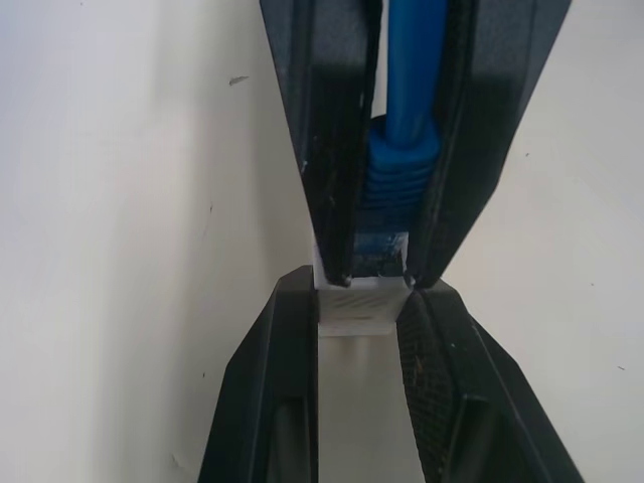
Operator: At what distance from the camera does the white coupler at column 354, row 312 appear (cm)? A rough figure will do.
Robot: The white coupler at column 354, row 312 sits about 9 cm away.
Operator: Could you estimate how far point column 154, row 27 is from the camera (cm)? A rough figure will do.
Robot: Close to 14 cm.
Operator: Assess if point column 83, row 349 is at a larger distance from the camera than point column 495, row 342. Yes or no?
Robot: yes
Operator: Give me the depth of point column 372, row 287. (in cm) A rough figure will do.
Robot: I'd say 8 cm.
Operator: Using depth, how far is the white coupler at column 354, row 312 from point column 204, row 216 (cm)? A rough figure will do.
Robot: Around 5 cm, point to point.
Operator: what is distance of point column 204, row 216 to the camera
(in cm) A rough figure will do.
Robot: Roughly 12 cm from the viewpoint.
